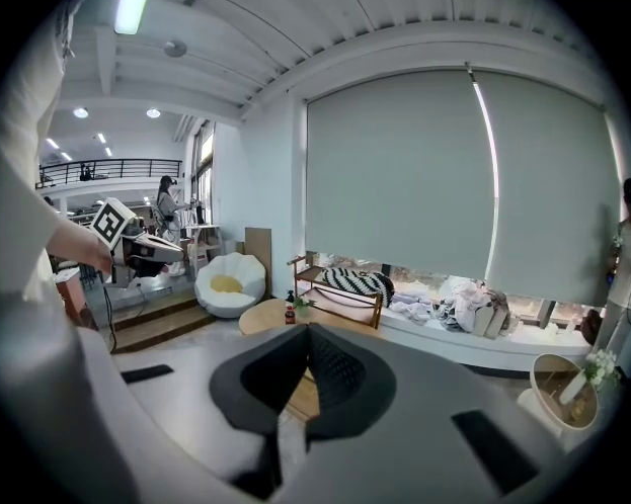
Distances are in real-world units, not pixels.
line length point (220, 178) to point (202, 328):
2.62 metres.
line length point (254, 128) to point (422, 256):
2.55 metres.
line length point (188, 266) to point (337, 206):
2.74 metres.
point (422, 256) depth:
1.09 metres.
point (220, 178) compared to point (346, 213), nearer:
Point (346, 213).
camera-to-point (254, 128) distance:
1.71 metres.
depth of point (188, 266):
2.28 metres.
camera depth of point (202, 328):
1.33 metres.
